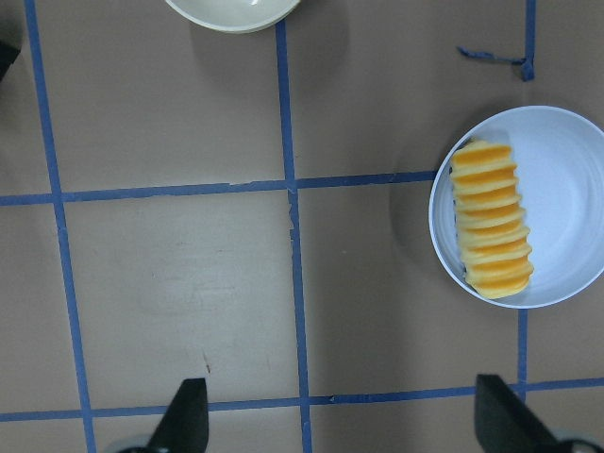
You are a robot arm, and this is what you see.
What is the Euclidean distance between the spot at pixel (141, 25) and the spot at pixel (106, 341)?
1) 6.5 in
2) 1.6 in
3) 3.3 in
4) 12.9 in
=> 4
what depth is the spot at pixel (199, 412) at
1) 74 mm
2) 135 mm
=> 2
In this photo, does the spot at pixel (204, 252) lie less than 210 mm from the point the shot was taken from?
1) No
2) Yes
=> 1
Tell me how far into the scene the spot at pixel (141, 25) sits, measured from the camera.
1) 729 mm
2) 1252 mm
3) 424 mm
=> 3
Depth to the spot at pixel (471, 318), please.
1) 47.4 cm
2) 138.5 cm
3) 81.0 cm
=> 1
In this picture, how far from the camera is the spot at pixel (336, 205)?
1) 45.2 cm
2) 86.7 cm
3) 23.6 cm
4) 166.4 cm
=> 1
